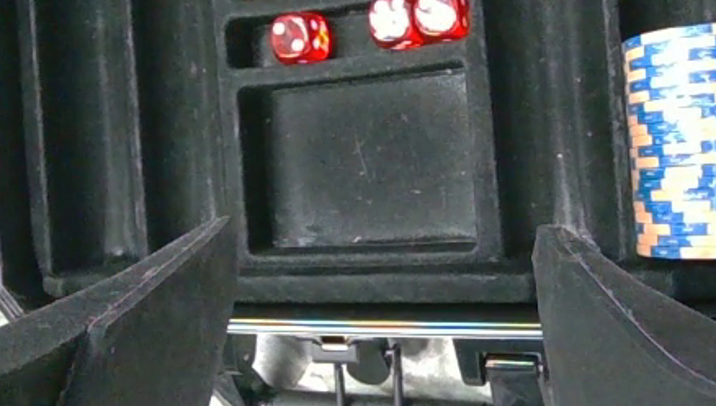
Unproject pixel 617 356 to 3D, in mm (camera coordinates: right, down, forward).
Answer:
(33, 19, 90)

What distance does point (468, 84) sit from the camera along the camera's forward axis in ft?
0.80

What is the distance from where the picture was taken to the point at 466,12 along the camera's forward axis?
0.24m

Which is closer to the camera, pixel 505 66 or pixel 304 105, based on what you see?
pixel 505 66

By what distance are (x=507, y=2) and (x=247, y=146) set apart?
0.384ft

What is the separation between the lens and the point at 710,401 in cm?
6.2

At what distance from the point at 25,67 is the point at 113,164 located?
0.182 ft

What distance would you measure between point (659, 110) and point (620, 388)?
0.433 ft

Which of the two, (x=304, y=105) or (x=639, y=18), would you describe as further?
(x=304, y=105)

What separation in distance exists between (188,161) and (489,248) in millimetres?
139

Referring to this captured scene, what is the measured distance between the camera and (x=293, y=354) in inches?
12.34

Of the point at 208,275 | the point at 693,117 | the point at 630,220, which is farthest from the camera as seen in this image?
the point at 630,220

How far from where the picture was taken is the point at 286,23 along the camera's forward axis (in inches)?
10.63

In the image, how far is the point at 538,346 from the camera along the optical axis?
8.72 inches

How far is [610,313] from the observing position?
0.09 m

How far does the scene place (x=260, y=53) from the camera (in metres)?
0.29

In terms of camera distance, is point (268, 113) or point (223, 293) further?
point (268, 113)

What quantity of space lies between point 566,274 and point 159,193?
22.4 cm

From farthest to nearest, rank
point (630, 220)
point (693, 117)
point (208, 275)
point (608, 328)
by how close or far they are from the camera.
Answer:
point (630, 220)
point (693, 117)
point (208, 275)
point (608, 328)

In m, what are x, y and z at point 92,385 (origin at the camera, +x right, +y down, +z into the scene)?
(-0.031, 0.021, 0.088)

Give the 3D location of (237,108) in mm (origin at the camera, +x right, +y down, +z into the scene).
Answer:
(-47, -38, 283)

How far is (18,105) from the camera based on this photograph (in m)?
0.32

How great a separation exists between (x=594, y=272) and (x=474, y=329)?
0.12 meters
